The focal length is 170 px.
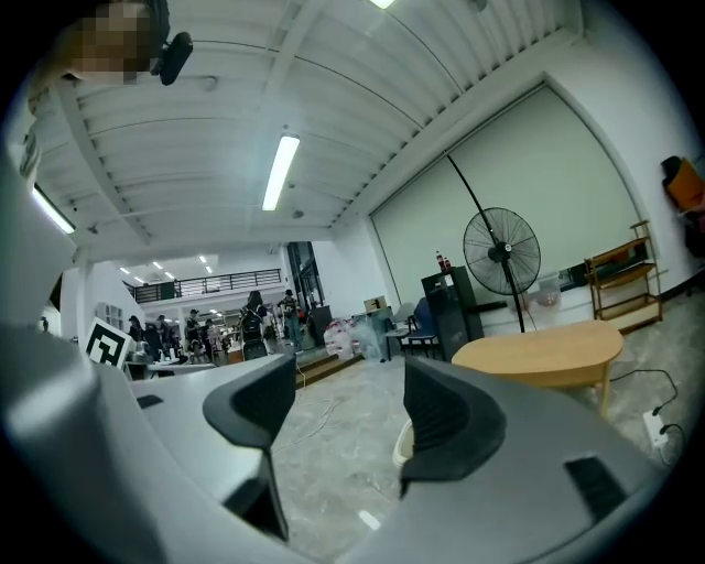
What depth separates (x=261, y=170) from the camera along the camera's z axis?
177.3cm

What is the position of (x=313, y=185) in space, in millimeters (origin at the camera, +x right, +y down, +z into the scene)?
(-568, -1457, 2405)

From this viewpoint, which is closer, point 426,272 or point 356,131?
point 356,131

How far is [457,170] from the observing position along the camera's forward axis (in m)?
1.765

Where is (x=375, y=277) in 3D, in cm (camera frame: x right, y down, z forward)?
(47.8, -0.9, 304.8)

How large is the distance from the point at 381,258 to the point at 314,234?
167.5 cm

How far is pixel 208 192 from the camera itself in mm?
1709

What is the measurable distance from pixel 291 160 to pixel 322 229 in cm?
233.9

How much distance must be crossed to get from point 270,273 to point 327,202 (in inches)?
123.95

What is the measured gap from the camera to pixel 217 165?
4.694ft

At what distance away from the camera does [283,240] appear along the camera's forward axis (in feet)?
10.706

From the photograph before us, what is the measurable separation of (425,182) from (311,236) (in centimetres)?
253.1

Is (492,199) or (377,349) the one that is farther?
(377,349)

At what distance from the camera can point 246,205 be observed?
2190 mm

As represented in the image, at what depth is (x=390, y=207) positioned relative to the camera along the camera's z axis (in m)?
2.807

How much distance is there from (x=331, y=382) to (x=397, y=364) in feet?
3.184

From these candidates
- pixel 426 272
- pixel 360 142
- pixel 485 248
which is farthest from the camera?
pixel 426 272

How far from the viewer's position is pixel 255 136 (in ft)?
4.276

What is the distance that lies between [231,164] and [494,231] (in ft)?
9.411

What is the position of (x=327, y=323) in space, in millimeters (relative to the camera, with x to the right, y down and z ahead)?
(-494, 1048, 3697)

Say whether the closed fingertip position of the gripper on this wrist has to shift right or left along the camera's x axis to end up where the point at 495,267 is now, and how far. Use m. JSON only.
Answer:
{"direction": "right", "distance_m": 1.331}

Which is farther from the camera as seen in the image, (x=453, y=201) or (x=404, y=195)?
(x=404, y=195)

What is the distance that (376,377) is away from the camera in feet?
6.331

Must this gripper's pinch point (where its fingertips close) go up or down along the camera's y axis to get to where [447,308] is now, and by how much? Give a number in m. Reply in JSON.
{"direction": "down", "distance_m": 0.263}

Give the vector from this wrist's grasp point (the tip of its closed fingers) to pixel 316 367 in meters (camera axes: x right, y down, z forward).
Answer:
(-0.547, 1.476, 2.487)

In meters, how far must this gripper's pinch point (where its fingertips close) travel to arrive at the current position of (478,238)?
1.710

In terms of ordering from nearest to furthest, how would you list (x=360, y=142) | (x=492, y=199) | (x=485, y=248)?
(x=485, y=248) → (x=492, y=199) → (x=360, y=142)
